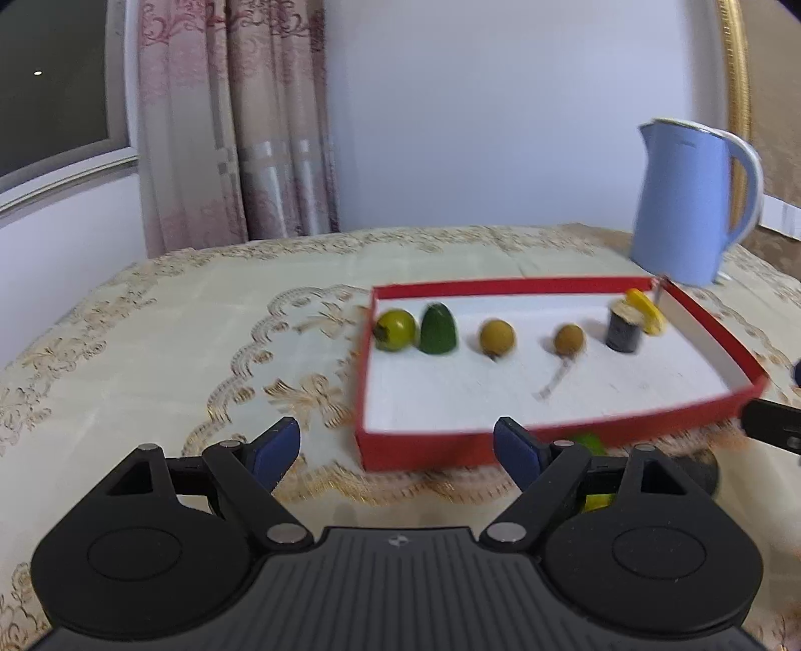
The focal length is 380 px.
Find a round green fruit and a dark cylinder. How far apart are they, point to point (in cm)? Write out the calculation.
Round green fruit: at (396, 330), depth ≈ 29.6 cm
Dark cylinder: at (622, 330), depth ≈ 28.0 cm
Gap across the image ≈ 19.3 cm
Depth gap = 29.6 - 28.0 = 1.6 cm
Straight-line distance = √(gap across the image² + depth gap²) = √(19.3² + 1.6²) = 19.4 cm
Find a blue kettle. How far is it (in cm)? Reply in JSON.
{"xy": [687, 201], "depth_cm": 37.8}
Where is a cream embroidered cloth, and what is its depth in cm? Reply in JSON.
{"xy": [176, 351], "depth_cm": 32.9}
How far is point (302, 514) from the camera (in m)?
0.182
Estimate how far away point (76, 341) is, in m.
0.356
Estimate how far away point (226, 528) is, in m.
0.059
